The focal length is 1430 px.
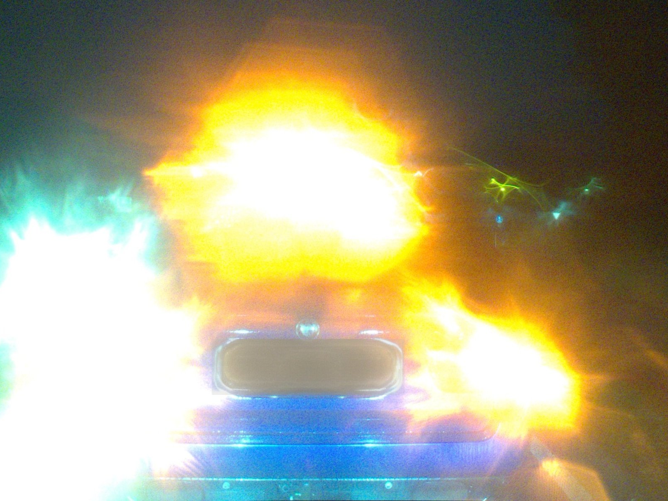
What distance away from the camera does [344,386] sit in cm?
522

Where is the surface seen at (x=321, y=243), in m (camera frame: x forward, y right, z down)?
(5.29, -0.05, -0.03)

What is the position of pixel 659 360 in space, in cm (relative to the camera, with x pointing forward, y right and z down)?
(1507, 344, 115)

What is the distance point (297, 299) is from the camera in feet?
17.3

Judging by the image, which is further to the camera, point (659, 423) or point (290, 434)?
point (659, 423)

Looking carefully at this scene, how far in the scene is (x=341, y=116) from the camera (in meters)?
5.29

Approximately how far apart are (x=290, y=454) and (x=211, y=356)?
465 mm

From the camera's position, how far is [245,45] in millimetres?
5273

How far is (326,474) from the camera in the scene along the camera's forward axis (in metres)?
5.21

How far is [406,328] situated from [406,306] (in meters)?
0.08

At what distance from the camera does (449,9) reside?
5.15 metres

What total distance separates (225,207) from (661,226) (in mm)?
32883

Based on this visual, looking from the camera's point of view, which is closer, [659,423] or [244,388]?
[244,388]

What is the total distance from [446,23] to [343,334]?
1190 millimetres

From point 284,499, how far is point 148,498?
50 centimetres

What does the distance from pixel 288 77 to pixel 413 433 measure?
4.51 ft

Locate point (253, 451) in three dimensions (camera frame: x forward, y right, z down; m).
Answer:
(5.25, -0.29, 0.73)

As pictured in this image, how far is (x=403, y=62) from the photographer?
5270mm

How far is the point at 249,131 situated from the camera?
17.8ft

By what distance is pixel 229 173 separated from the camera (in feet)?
18.0
